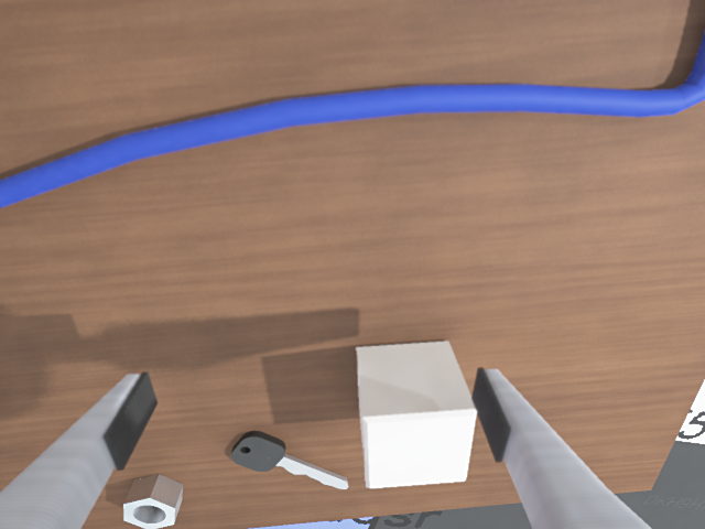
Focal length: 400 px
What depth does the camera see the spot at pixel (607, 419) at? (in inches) 6.3 in
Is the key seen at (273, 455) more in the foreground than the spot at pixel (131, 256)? nope
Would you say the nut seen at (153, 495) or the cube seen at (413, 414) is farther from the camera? the nut
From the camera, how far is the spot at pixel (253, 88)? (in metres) 0.096 m
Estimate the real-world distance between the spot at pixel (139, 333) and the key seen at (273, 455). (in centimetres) 7.1 cm
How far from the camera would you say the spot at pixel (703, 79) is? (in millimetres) 95 mm
